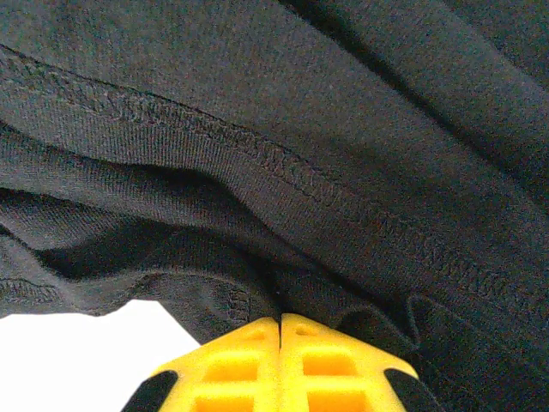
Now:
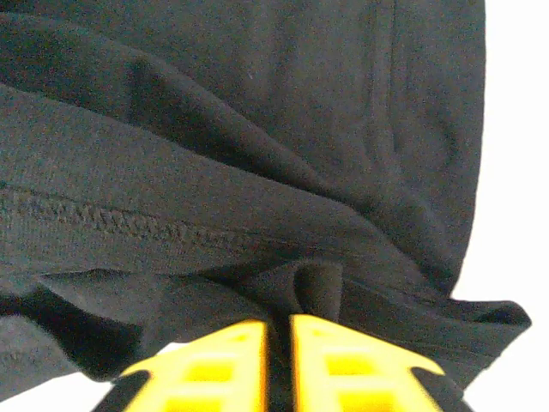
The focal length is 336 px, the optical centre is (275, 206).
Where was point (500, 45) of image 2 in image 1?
out of view
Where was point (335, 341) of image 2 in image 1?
on the gripper
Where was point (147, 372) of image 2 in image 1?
on the gripper
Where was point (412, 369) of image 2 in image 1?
on the gripper
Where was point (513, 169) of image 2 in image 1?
out of view
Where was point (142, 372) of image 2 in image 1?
on the gripper
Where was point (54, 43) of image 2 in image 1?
out of view
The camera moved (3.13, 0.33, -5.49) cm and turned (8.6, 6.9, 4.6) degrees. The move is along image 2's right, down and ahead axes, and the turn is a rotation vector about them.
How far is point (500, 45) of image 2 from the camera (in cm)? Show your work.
In image 1: out of view, so can't triangulate
Estimated depth ≈ 14.0 cm
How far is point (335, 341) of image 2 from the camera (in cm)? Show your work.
In image 1: it moves with the camera, so can't triangulate
Estimated depth ≈ 7.5 cm
